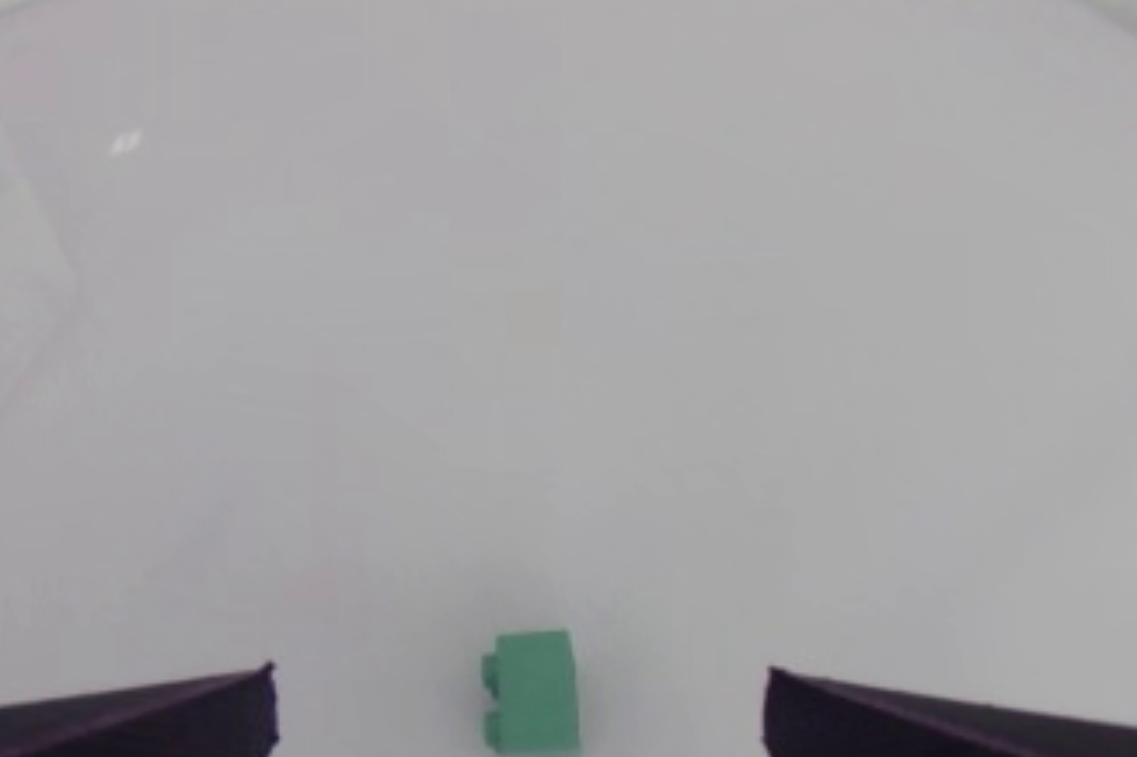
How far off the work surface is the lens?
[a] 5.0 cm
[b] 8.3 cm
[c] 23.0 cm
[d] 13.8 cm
c

